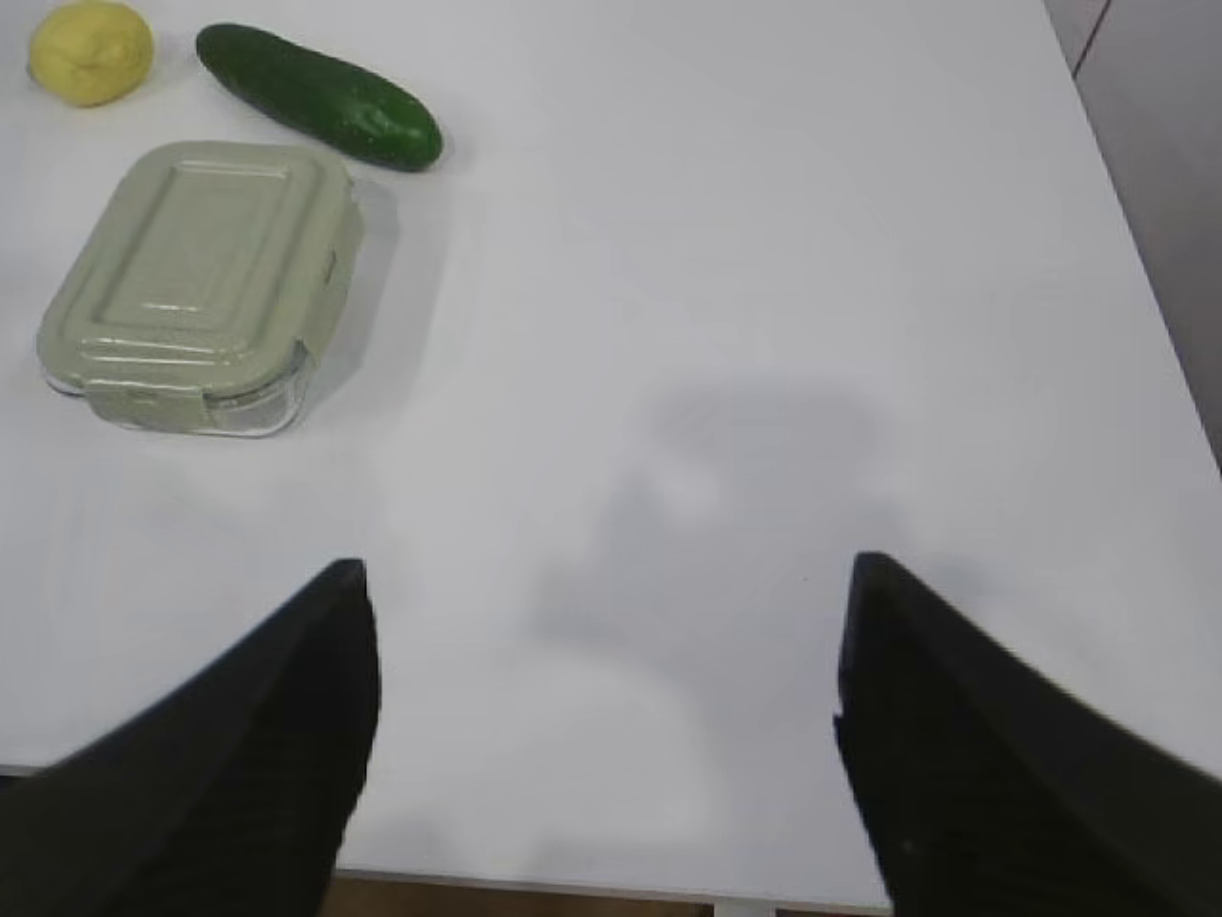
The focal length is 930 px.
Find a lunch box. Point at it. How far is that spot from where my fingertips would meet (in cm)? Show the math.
Where the fingertips would meet: at (606, 619), depth ≈ 12.1 cm
Lunch box: at (203, 285), depth ≈ 38.2 cm
Ahead = object depth - fingertip depth = 38.2 - 12.1 = 26.1 cm
Right of the fingertips ≈ -16.6 cm
Down from the fingertips ≈ -8.1 cm
Straight-line distance = sqrt(ahead^2 + right^2 + down^2) = sqrt(26.1^2 + (-16.6)^2 + (-8.1)^2) = 32.0 cm
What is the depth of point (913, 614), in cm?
10.0
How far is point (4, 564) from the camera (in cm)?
37.6
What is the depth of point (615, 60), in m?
0.575
